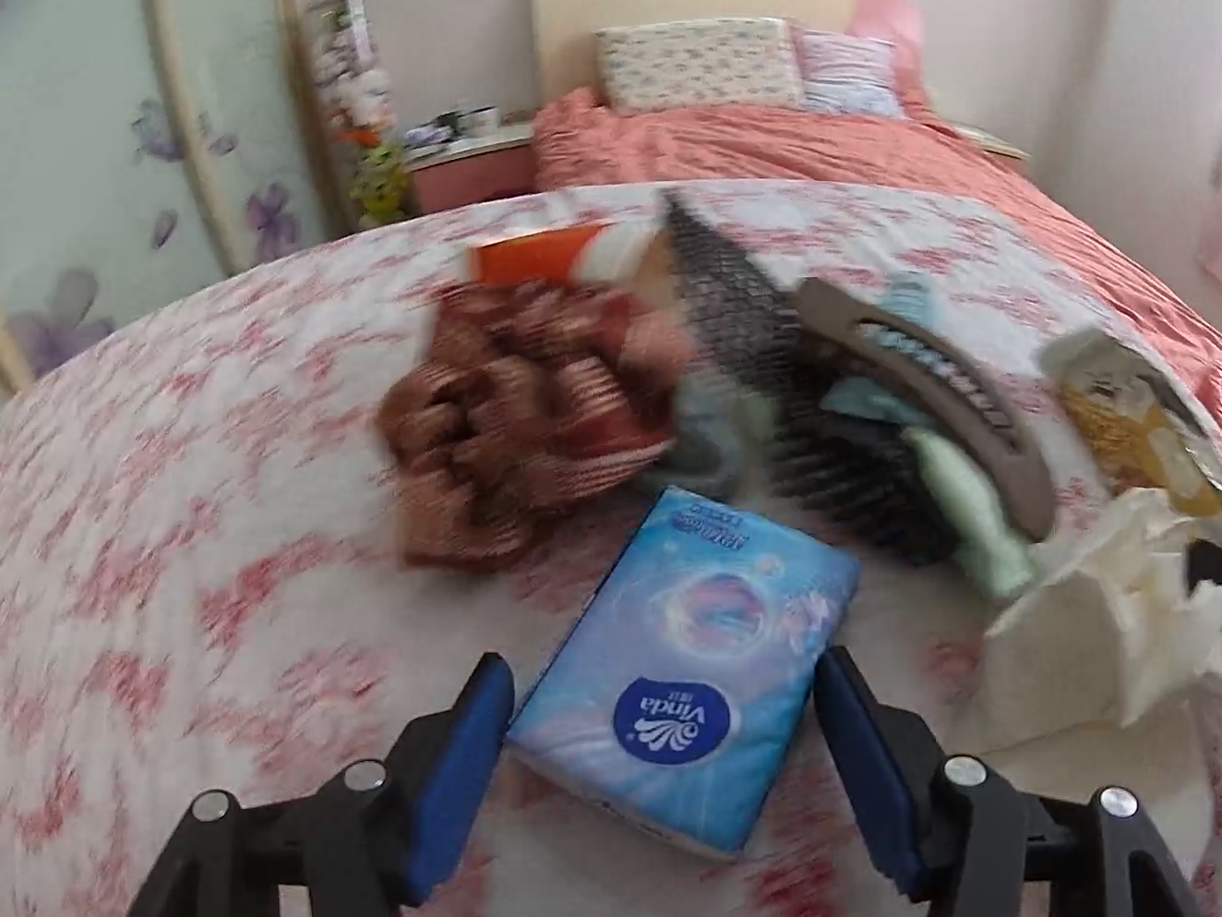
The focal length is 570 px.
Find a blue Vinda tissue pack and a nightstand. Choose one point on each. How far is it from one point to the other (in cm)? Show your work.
Blue Vinda tissue pack: pixel (667, 707), depth ≈ 10.5 cm
Nightstand: pixel (493, 166), depth ≈ 144.7 cm
Offset in the image plane ≈ 126.5 cm
Depth offset = 144.7 − 10.5 = 134.2 cm
Total distance = √(offset in the image plane² + depth offset²) = √(126.5² + 134.2²) = 184.4 cm
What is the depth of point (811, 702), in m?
0.122
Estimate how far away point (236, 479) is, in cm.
17.3
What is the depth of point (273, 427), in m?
0.190
